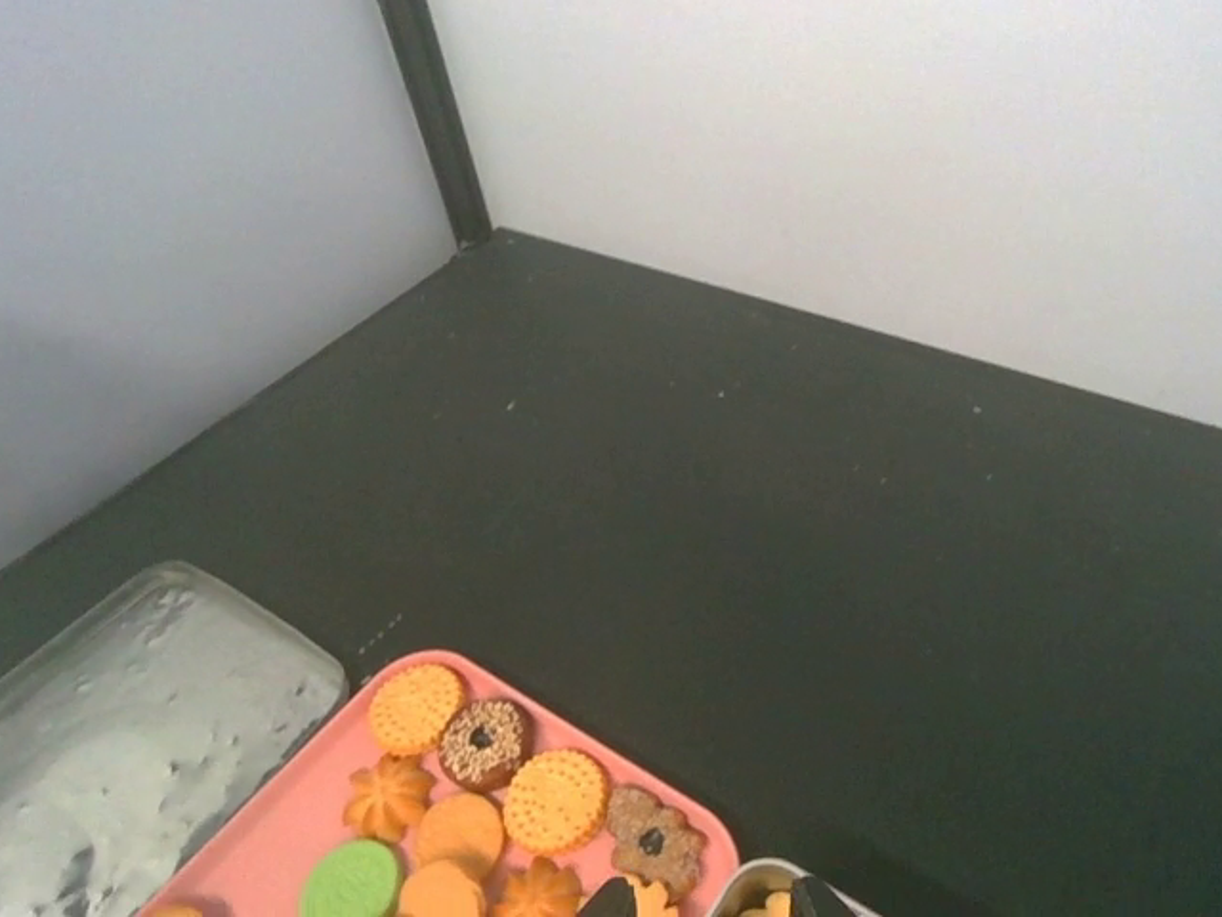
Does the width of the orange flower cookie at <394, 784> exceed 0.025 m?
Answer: yes
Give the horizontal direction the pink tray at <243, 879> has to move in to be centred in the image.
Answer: right
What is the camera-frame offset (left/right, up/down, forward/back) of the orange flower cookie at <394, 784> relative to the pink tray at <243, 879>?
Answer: right by 0.063 m; up by 0.038 m; forward by 0.014 m
